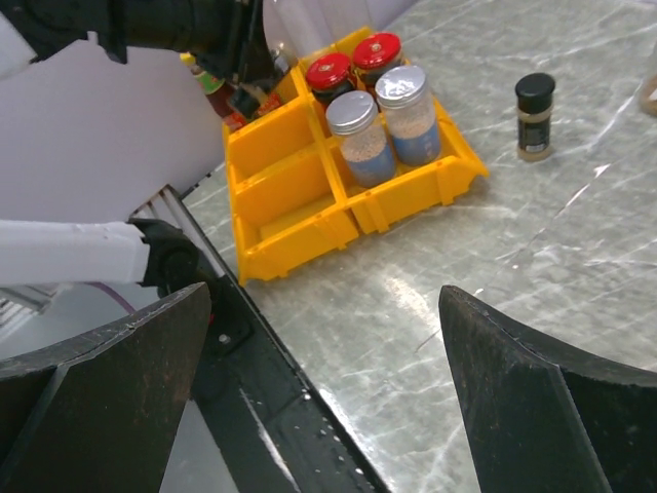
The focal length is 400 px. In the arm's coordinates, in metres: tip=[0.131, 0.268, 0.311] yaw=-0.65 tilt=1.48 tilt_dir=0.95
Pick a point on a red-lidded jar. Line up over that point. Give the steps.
Red-lidded jar: pixel (330, 76)
Where the gripper would land: (451, 432)
Gap right in the picture ≈ -0.070 m
Gap up in the picture ≈ 0.411 m
Picture right, in the arm's axes = (cos(yaw), sin(yaw)) = (cos(-0.65), sin(-0.65)) = (0.796, -0.605)
Picture up, in the arm's axes = (-sin(yaw), cos(yaw)) = (0.605, 0.796)
Move = gap right × picture right + gap up × picture up = -0.070 × (0.796, -0.605) + 0.411 × (0.605, 0.796) = (0.193, 0.370) m
New position = tip + move = (0.131, 0.268) + (0.193, 0.370) = (0.324, 0.638) m
Distance to move = √(0.193² + 0.370²) = 0.417 m
Lined up to begin with (within 0.02 m)? 0.417 ≥ 0.02, so no
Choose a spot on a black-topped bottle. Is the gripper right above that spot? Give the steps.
Black-topped bottle: pixel (535, 89)
Where the gripper would land: (451, 432)
Gap right in the picture ≈ 0.156 m
Gap up in the picture ≈ 0.316 m
Picture right, in the arm's axes = (cos(yaw), sin(yaw)) = (cos(-0.65), sin(-0.65)) = (0.796, -0.605)
Picture up, in the arm's axes = (-sin(yaw), cos(yaw)) = (0.605, 0.796)
Move = gap right × picture right + gap up × picture up = 0.156 × (0.796, -0.605) + 0.316 × (0.605, 0.796) = (0.315, 0.157) m
New position = tip + move = (0.131, 0.268) + (0.315, 0.157) = (0.446, 0.425) m
Distance to move = √(0.315² + 0.157²) = 0.352 m
Lined up (within 0.02 m)? 0.352 ≥ 0.02, so no
